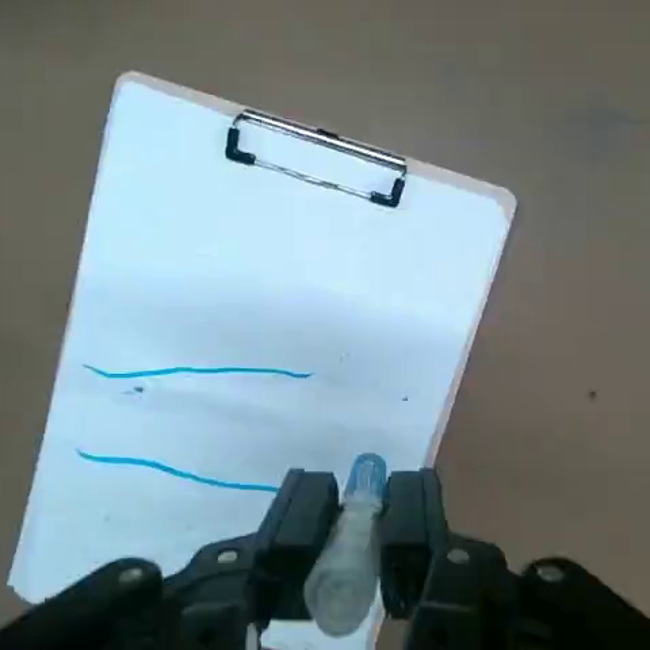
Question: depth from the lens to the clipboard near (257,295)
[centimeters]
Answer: 29.1 cm

